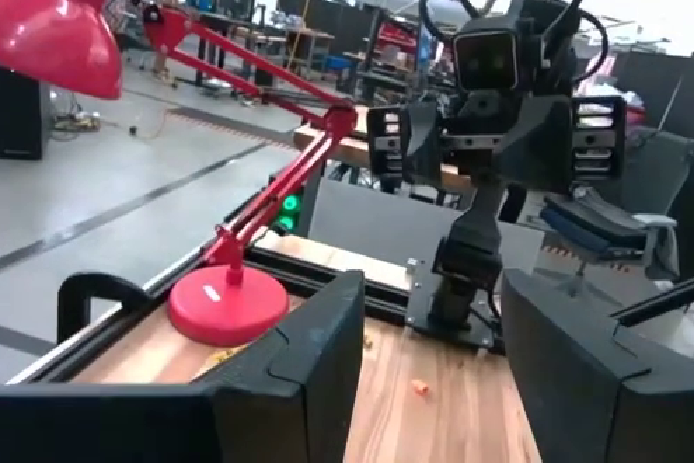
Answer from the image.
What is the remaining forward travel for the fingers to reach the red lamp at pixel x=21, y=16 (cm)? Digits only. 25.5
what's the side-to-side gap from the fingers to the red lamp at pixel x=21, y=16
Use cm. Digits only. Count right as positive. -27.9
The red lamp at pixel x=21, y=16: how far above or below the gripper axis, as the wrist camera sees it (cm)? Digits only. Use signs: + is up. +7.9
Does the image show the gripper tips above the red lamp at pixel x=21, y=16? no
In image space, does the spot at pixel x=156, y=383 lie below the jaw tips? yes
